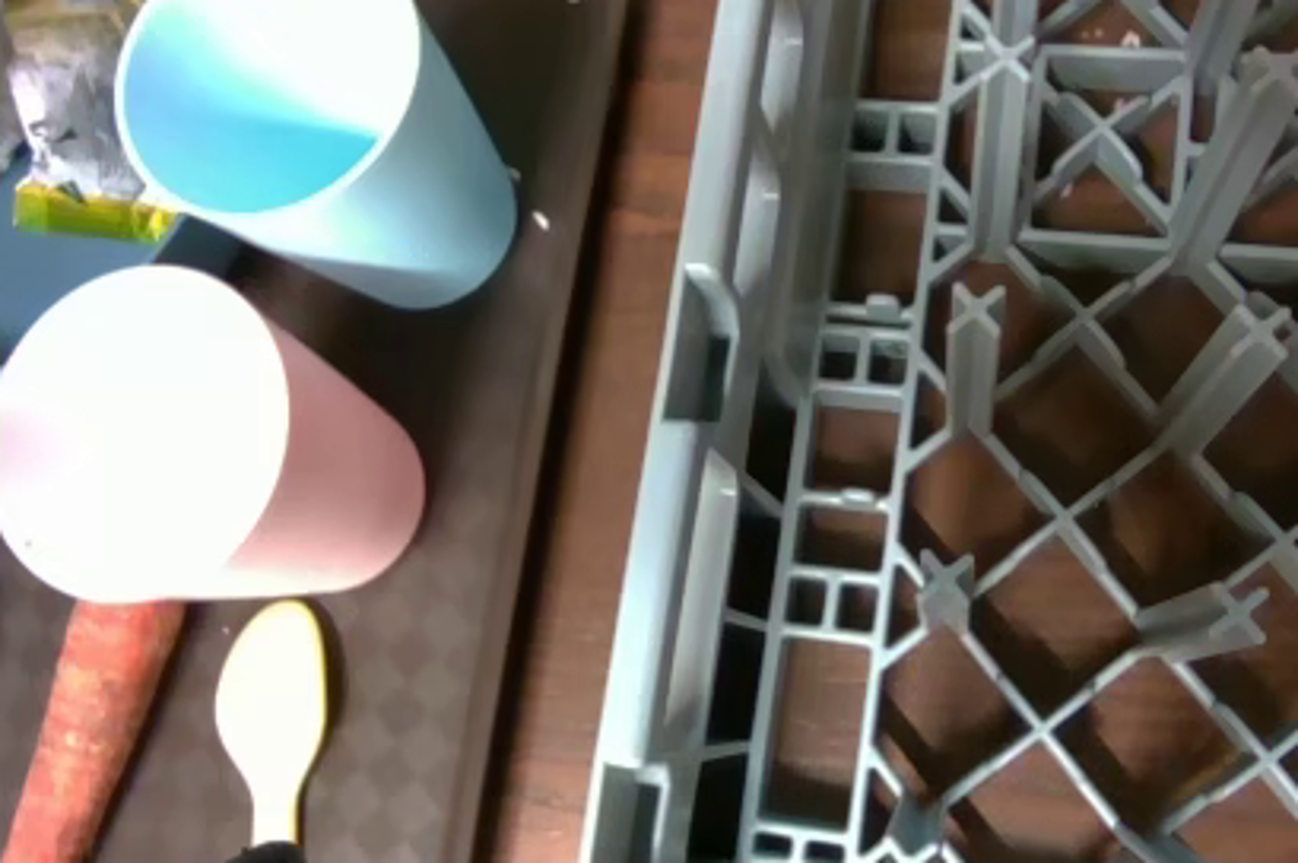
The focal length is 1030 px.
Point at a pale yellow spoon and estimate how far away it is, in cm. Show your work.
Position in the image: (277, 667)
Edge pixels: (217, 723), (325, 723)
Span in the image = 325 - 217 = 108 px
Real span ≈ 3.3 cm
Depth = focal length · real span / span in the image = 1030 · 3.3 / 108 = 31.5 cm
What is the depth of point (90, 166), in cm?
28.2
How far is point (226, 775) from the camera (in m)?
0.302
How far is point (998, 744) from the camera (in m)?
0.278
